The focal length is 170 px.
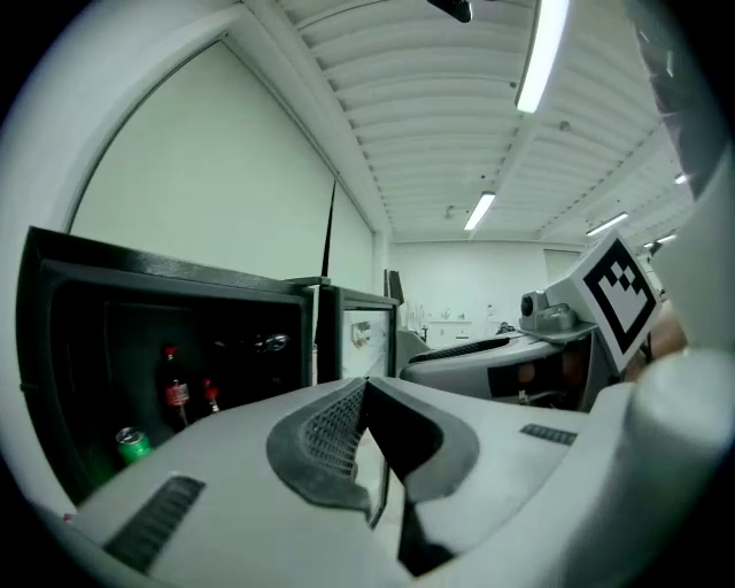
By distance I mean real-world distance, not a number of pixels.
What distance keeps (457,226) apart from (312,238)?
12.196ft

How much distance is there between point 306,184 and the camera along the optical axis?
1.382 meters

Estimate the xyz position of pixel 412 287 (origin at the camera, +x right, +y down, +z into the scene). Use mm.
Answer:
(1171, -138, 4295)

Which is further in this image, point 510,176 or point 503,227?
point 503,227

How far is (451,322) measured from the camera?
12.337 ft

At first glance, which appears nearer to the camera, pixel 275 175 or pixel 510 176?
pixel 275 175

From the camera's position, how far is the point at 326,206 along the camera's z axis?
1.764 meters

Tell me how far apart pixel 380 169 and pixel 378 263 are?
1816 millimetres

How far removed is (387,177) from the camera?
93.44 inches

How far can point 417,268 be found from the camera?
431.9cm

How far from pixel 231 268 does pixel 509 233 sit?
5407 millimetres

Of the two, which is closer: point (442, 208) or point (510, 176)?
point (510, 176)

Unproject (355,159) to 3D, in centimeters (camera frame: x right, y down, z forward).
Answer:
(-13.6, -165.3, 181.9)

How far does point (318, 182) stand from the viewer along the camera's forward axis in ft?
5.170

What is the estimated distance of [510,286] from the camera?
3.635m

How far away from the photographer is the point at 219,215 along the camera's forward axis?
26.75 inches

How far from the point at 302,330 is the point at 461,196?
347.6 centimetres

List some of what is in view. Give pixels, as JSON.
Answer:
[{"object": "red-capped bottles", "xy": [175, 393]}]
